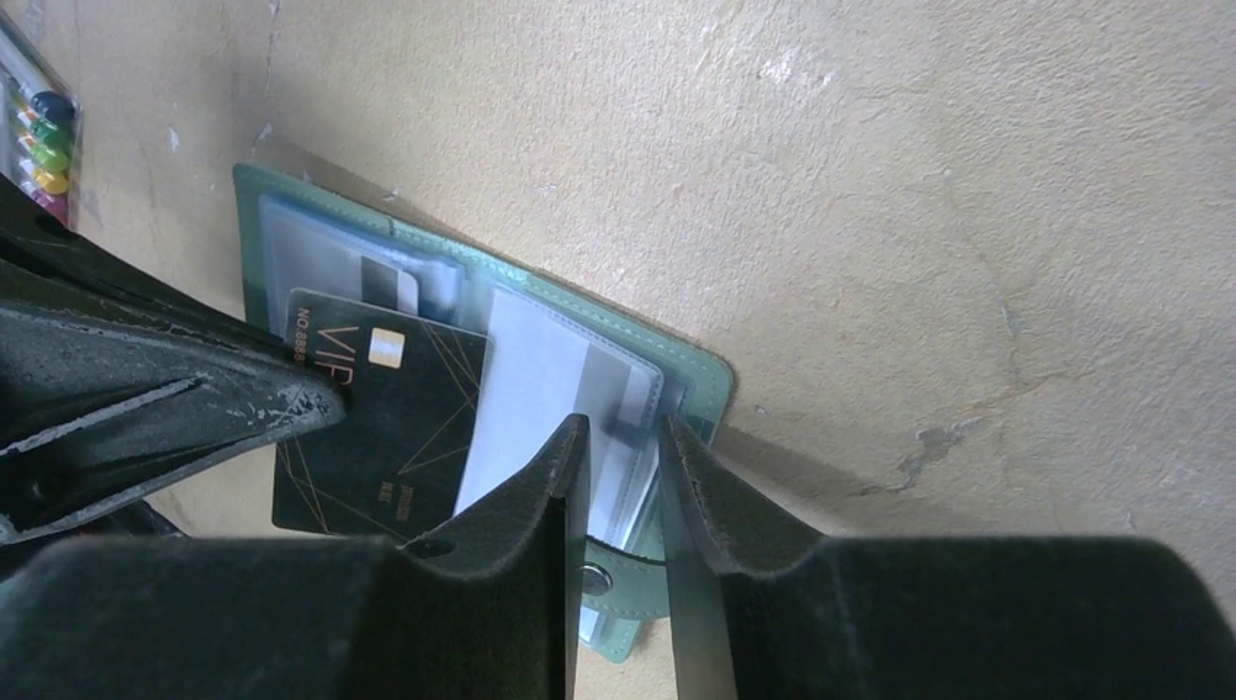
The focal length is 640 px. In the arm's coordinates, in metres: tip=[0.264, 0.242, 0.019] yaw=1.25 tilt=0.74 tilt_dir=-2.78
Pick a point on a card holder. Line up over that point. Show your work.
Card holder: pixel (693, 375)
Where the gripper would land: (638, 414)
Error right in the picture ≈ 0.014 m
Error up in the picture ≈ 0.013 m
Picture right, in the arm's axes = (cos(yaw), sin(yaw)) = (cos(1.25), sin(1.25)) = (0.315, 0.949)
Picture up, in the arm's axes = (-sin(yaw), cos(yaw)) = (-0.949, 0.315)
Move = error right * picture right + error up * picture up = 0.014 * (0.315, 0.949) + 0.013 * (-0.949, 0.315) = (-0.008, 0.017) m
New position = tip + move = (0.264, 0.242) + (-0.008, 0.017) = (0.256, 0.259) m
Length of the move = sqrt((-0.008)^2 + 0.017^2) = 0.019 m
Lined up to begin with (within 0.02 m)? 0.019 < 0.02, so yes
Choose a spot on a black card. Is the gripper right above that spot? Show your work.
Black card: pixel (366, 473)
Where the gripper would land: (638, 414)
Error right in the picture ≈ -0.083 m
Error up in the picture ≈ -0.031 m
Picture right, in the arm's axes = (cos(yaw), sin(yaw)) = (cos(1.25), sin(1.25)) = (0.315, 0.949)
Picture up, in the arm's axes = (-sin(yaw), cos(yaw)) = (-0.949, 0.315)
Move = error right * picture right + error up * picture up = -0.083 * (0.315, 0.949) + (-0.031) * (-0.949, 0.315) = (0.003, -0.089) m
New position = tip + move = (0.264, 0.242) + (0.003, -0.089) = (0.267, 0.153) m
Length of the move = sqrt(0.003^2 + (-0.089)^2) = 0.089 m
Lined up (within 0.02 m)? 0.089 >= 0.02, so no
